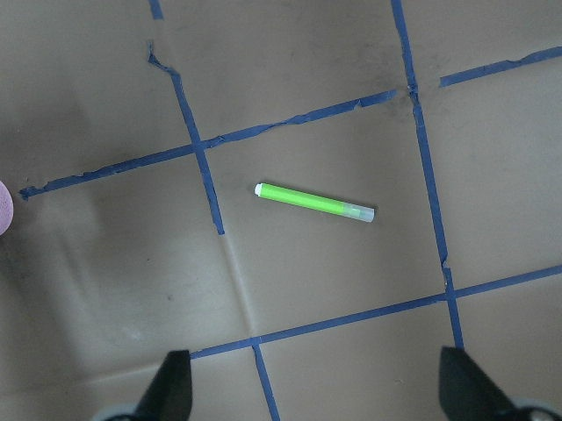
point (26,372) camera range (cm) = 50
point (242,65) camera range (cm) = 43
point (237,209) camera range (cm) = 46
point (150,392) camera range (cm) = 11
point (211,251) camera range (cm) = 47
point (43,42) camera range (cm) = 42
